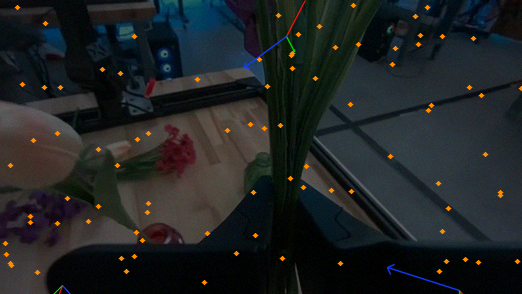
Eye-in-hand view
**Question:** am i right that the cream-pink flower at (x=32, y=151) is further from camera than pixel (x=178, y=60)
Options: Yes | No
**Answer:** No

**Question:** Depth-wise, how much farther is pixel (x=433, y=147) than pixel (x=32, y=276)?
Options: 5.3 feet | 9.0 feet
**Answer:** 5.3 feet

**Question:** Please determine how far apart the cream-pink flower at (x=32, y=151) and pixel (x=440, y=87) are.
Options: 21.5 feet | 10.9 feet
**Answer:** 10.9 feet

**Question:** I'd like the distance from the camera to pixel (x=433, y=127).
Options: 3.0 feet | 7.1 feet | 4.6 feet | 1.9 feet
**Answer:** 7.1 feet

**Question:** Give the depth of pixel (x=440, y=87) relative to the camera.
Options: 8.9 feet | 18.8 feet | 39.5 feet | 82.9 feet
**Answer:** 8.9 feet

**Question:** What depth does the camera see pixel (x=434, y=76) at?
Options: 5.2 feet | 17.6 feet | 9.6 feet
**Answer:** 9.6 feet

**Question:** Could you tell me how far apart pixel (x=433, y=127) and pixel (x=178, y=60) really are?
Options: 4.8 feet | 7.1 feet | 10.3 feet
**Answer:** 7.1 feet

